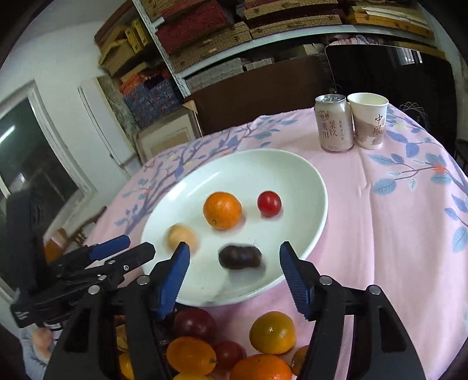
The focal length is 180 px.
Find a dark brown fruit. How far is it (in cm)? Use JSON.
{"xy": [234, 257], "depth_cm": 15.7}
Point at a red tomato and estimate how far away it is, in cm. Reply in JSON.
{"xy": [268, 202], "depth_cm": 20.4}
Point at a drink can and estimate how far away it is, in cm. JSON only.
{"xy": [332, 108], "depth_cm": 22.0}
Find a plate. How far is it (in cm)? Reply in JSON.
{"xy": [247, 173], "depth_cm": 29.6}
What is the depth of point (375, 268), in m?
0.121
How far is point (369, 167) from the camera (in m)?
0.206
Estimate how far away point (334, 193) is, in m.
0.210
